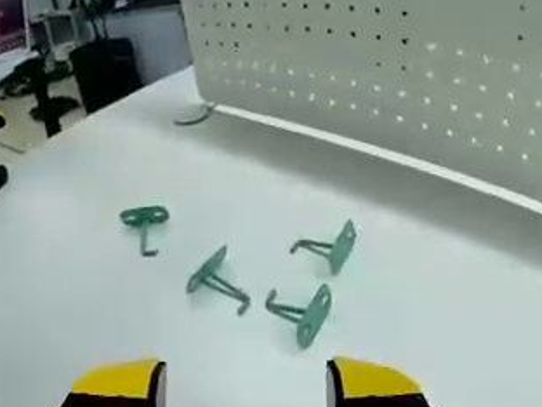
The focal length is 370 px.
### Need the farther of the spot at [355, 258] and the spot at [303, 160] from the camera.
the spot at [303, 160]

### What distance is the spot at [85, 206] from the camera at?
35.1 centimetres

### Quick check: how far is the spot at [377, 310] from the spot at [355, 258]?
5.0 centimetres

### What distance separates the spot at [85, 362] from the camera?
21.1 centimetres

